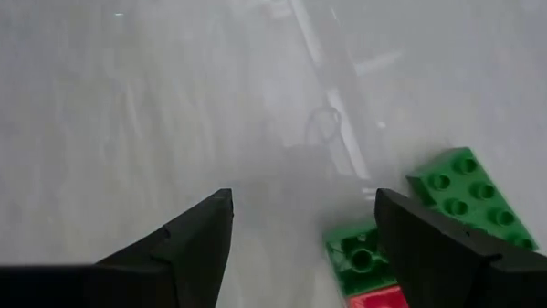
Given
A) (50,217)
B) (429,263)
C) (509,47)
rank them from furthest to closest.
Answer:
(50,217) → (509,47) → (429,263)

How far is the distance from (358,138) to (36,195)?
0.221 meters

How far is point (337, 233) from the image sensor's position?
17.3 centimetres

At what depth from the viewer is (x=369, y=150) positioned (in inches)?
7.24

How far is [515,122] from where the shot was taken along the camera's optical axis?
0.580 ft

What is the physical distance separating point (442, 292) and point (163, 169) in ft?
0.559

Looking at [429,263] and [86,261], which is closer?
[429,263]

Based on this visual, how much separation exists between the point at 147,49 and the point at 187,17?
35 millimetres

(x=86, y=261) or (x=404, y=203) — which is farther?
(x=86, y=261)

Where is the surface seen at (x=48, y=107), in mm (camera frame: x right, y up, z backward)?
(-158, 33, -206)

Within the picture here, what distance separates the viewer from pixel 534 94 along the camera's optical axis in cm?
17.7

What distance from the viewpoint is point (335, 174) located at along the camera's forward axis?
0.185 m

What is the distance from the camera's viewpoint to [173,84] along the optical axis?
198 millimetres

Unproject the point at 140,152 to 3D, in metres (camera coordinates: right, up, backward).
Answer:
(-0.089, 0.001, -0.198)

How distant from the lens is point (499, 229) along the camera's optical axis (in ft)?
0.504

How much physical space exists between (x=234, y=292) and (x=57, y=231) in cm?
12.8

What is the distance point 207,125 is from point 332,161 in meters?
0.084

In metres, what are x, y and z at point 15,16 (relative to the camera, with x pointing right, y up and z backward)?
(-0.186, 0.099, -0.213)

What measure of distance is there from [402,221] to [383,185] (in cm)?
10.1

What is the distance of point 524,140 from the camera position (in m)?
0.176

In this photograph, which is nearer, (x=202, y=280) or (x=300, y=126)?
(x=202, y=280)

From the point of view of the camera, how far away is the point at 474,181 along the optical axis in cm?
15.6

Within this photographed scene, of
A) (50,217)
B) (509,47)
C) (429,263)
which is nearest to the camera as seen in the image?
(429,263)
